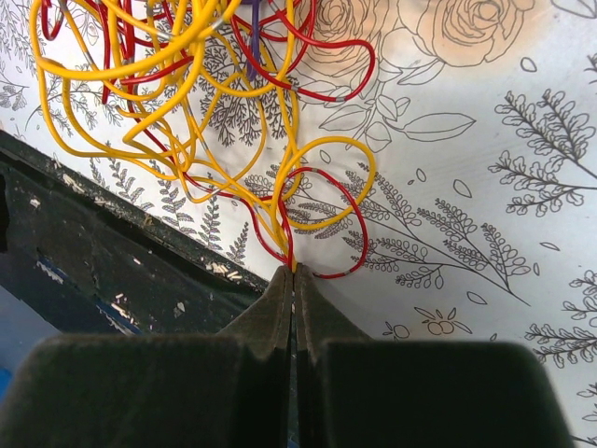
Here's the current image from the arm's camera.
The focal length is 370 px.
distance camera to point (493, 275): 12 cm
point (437, 43) depth from viewpoint: 11 cm
viewer distance to point (301, 281): 12 cm
